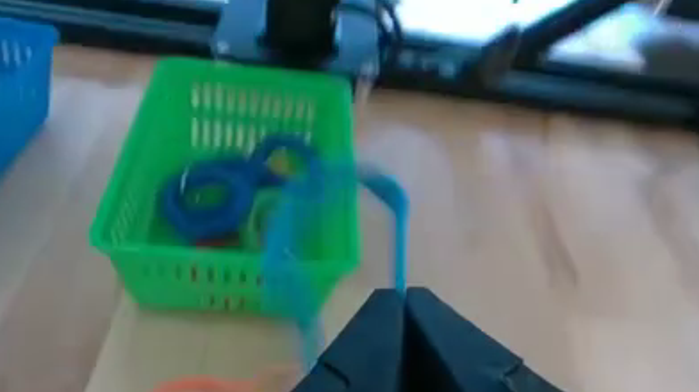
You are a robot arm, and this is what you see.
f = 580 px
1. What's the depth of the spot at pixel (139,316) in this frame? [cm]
About 27.3cm.
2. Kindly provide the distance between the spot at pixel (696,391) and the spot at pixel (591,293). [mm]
About 72mm.
